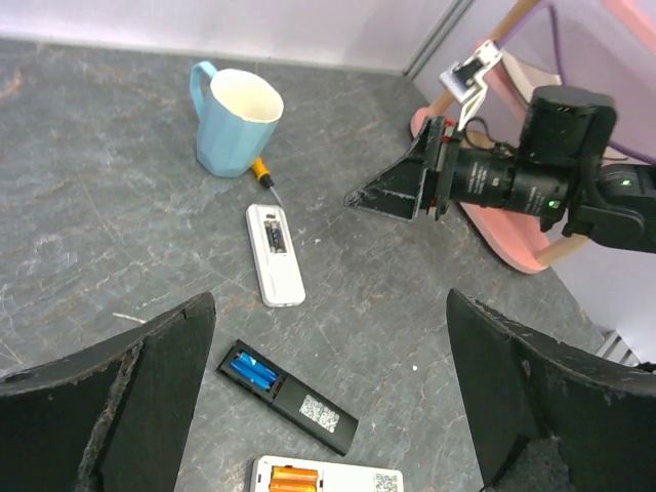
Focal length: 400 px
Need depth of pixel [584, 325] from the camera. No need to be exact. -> It's about 75 cm away.
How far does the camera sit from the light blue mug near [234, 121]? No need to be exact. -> 42 cm, roughly.
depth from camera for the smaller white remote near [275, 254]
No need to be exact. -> Its depth is about 46 cm.
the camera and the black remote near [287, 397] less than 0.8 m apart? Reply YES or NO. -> YES
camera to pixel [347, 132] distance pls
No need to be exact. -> Approximately 70 cm.
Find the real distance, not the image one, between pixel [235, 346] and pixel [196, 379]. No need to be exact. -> Around 27 cm.
